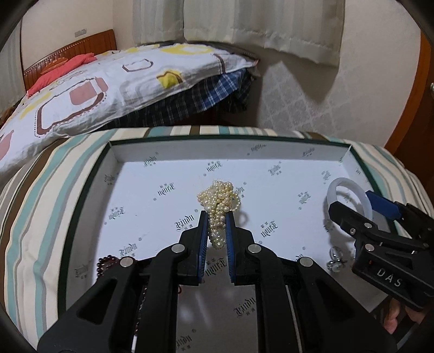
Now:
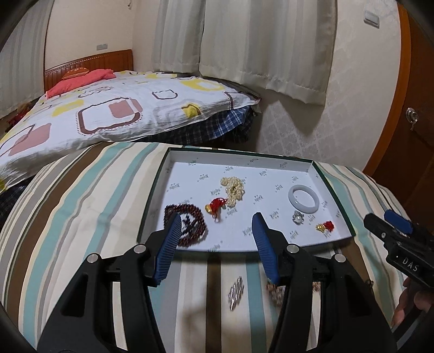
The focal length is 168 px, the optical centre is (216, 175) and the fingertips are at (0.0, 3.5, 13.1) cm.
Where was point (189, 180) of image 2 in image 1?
[142, 197]
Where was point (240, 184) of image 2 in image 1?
[231, 198]
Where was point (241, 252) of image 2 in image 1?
out of view
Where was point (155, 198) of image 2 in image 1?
[83, 239]
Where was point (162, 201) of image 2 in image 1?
[97, 243]
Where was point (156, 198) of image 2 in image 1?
[87, 237]
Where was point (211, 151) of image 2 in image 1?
[184, 137]
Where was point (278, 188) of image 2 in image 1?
[303, 201]
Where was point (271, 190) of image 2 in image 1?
[292, 205]
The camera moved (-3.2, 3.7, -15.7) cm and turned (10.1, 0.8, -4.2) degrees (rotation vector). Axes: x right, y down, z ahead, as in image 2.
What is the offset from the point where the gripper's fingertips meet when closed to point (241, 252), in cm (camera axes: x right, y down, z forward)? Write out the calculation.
In image 1: out of view, so can't triangulate
Depth ≈ 17.7 cm
Right of the camera ≈ 2.9 cm
Down from the camera ≈ 9.0 cm
From the fingertips = (right, down, depth) - fingertips = (2.9, 9.0, 17.7) - (0.0, 3.5, 13.1) = (2.9, 5.5, 4.6) cm
If I closed now, would that point be between the fingertips? no
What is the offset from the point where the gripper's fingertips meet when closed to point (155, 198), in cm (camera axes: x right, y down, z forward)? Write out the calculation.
In image 1: (83, 239)
Lens distortion: too large to triangulate
Depth ≈ 24.3 cm
Right of the camera ≈ -9.4 cm
Down from the camera ≈ 3.5 cm
From the fingertips = (right, down, depth) - fingertips = (-9.4, 3.5, 24.3) - (0.0, 3.5, 13.1) = (-9.4, 0.0, 11.2) cm
If I closed now, would that point be between the fingertips? no
